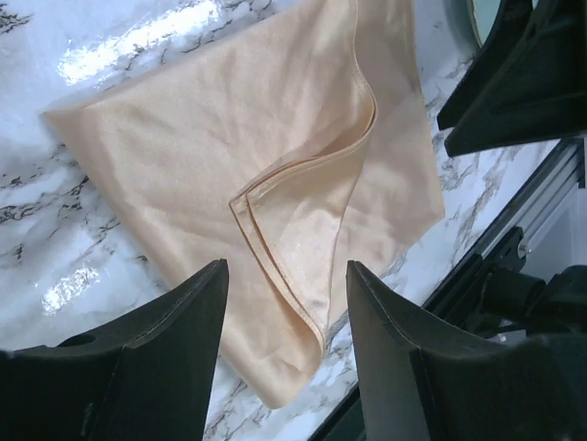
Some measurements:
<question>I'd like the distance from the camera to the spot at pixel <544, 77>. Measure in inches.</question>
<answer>8.4 inches</answer>
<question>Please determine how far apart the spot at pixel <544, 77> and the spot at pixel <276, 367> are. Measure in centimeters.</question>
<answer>26.1 centimeters</answer>
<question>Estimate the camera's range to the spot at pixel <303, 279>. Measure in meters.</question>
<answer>0.303 meters</answer>
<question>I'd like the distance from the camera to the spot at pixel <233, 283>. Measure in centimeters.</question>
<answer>26.8 centimeters</answer>
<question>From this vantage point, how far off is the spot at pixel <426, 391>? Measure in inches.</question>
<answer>2.2 inches</answer>
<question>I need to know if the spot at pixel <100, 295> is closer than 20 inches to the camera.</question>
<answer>yes</answer>
